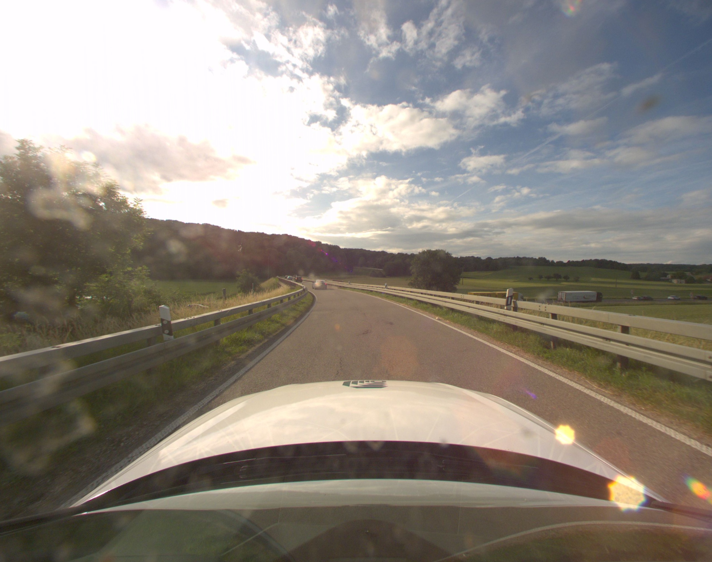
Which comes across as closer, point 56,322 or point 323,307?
point 56,322

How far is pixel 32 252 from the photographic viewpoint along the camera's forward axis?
27.7 feet

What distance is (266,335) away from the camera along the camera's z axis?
7.83 meters

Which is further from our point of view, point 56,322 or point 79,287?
point 79,287

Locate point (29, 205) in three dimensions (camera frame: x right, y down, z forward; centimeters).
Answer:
(-993, -220, 798)

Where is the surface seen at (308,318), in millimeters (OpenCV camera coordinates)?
(-2236, 1646, 11462)

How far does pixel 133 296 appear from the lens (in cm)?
1111

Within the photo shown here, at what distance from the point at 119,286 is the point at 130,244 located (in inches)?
97.0

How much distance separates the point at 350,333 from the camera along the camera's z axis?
25.3 feet

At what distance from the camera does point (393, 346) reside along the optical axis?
19.9 feet

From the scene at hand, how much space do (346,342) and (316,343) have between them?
76 cm

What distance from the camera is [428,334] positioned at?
710cm

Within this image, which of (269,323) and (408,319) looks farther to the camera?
(408,319)

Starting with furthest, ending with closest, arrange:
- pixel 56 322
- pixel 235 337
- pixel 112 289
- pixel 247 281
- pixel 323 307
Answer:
pixel 247 281, pixel 323 307, pixel 112 289, pixel 56 322, pixel 235 337

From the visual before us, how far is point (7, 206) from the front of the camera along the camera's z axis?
28.5 feet

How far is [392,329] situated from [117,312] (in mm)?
10538

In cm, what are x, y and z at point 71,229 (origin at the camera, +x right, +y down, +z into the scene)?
(-928, -157, 854)

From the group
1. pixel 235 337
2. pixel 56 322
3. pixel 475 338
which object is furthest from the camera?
pixel 56 322

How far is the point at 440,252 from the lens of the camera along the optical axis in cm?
5183

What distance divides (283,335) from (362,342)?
274 centimetres

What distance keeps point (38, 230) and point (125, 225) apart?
6.65ft

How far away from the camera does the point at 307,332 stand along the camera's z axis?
26.9 ft

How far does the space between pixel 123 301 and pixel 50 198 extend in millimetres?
4169
